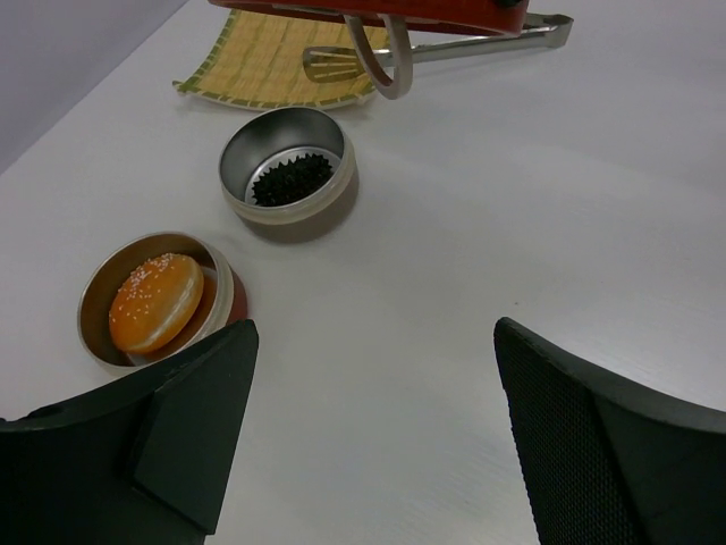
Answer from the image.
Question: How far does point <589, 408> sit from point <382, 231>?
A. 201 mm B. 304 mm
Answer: B. 304 mm

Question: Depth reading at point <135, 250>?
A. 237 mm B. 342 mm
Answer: B. 342 mm

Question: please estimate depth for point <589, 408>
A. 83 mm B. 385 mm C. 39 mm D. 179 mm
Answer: A. 83 mm

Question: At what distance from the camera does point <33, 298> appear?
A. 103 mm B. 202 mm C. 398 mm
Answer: C. 398 mm

